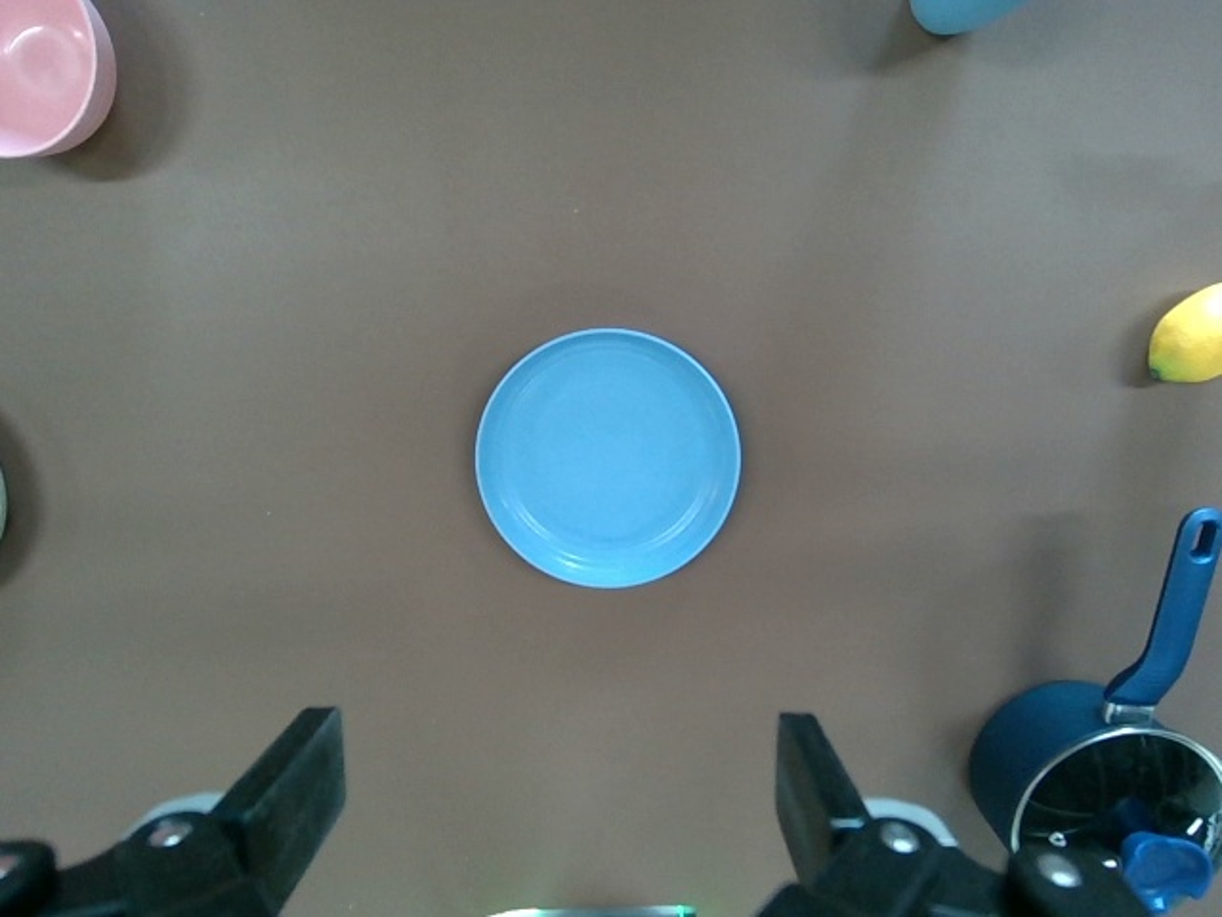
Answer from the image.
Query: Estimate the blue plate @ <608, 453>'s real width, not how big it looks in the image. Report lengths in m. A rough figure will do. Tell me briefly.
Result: The real-world width of the blue plate @ <608, 453> is close to 0.20 meters.
